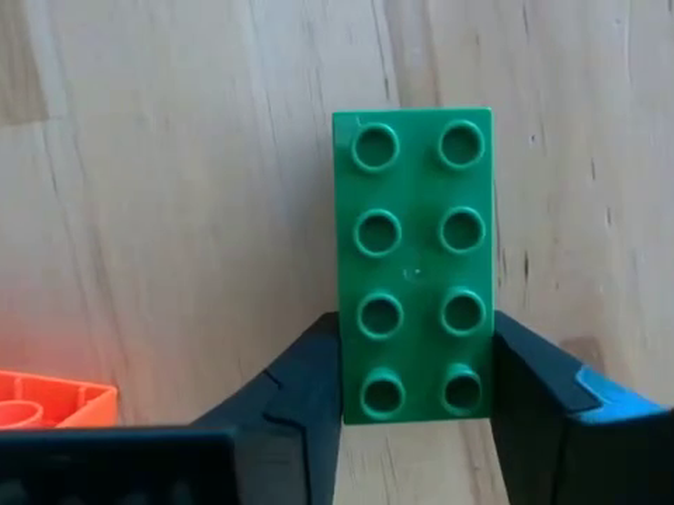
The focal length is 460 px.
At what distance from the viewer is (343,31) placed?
0.10 m

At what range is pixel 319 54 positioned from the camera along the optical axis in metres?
0.10

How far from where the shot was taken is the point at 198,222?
0.363ft

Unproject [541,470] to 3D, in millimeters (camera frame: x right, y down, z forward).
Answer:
(31, 33, 66)

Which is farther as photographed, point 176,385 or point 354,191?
point 176,385

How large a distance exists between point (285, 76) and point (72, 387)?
89mm

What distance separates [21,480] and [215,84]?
9.0 cm

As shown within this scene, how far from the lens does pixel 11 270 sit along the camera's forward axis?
11.5cm

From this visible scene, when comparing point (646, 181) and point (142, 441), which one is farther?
point (646, 181)

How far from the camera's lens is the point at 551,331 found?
10.7 cm

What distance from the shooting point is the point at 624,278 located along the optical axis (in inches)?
4.12

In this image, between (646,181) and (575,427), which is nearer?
(575,427)

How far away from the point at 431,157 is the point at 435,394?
0.05 meters

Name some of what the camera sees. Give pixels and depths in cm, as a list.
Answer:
- green block (413, 267): 8.6 cm

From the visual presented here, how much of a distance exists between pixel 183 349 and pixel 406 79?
0.08m

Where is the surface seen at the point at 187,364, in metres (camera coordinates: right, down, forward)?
(-0.036, 0.027, 0.114)

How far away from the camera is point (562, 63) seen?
0.332 ft

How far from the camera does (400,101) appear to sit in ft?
0.34
